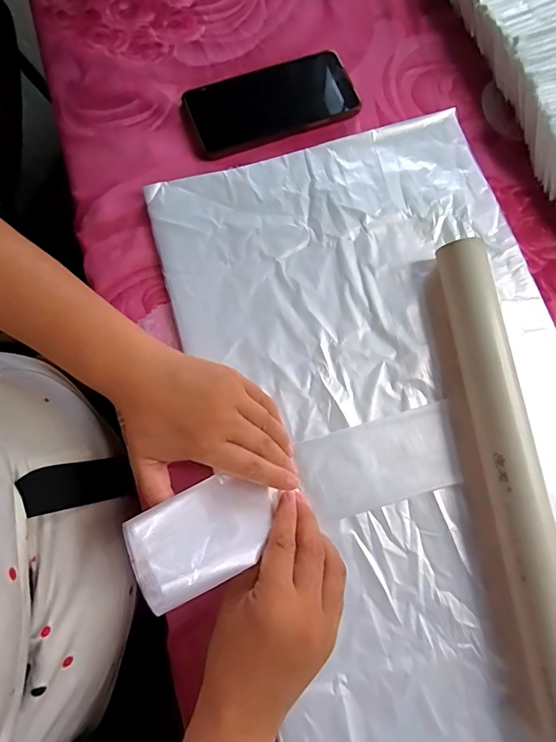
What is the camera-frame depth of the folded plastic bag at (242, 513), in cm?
28.8
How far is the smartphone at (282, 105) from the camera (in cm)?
39.9
